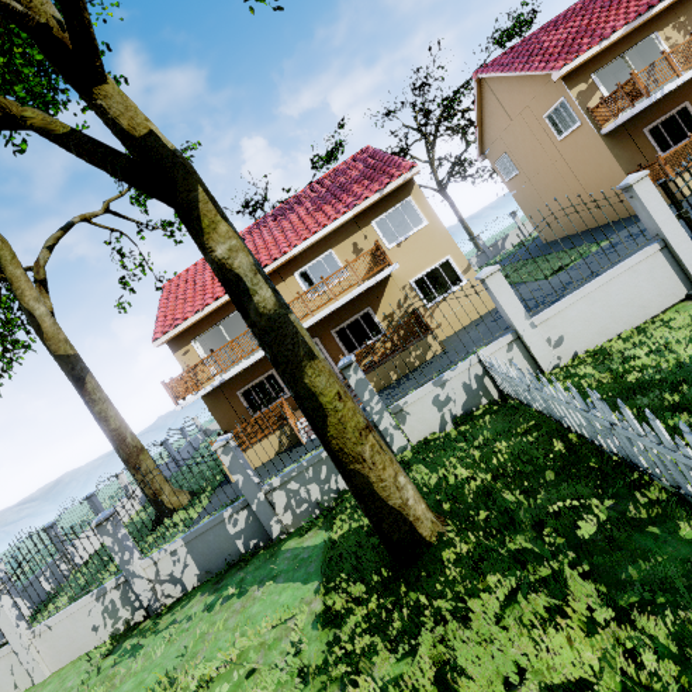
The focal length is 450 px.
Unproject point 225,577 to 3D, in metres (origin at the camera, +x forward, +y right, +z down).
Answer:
(9.25, -2.46, 4.64)

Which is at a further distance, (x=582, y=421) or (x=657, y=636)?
(x=582, y=421)

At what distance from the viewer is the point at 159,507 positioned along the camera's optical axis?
18485 mm

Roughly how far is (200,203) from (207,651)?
6.63m

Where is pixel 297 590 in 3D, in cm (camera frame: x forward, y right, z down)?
(709, -77, 369)

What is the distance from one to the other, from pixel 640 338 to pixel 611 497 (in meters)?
4.59

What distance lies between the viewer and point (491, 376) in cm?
951

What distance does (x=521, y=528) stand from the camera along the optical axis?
5.23m

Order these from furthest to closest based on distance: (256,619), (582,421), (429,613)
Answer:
(256,619) → (582,421) → (429,613)

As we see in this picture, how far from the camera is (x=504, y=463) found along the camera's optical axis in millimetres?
6767

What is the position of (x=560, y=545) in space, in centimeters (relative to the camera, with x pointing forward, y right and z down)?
(473, 207, 192)

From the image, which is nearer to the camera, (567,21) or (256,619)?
(256,619)

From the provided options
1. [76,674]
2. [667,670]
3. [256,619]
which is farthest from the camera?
[76,674]

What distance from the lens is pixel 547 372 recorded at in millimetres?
9373

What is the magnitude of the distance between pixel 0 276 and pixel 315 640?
1888 cm

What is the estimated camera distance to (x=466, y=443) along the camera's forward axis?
25.9 feet

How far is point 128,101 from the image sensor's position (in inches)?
233

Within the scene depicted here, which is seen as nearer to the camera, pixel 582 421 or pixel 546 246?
pixel 582 421

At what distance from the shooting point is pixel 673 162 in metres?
17.1

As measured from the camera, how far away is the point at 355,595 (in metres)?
6.02

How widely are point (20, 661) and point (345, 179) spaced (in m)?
20.2

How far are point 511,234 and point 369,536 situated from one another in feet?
116

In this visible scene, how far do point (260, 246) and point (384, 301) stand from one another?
6297 millimetres
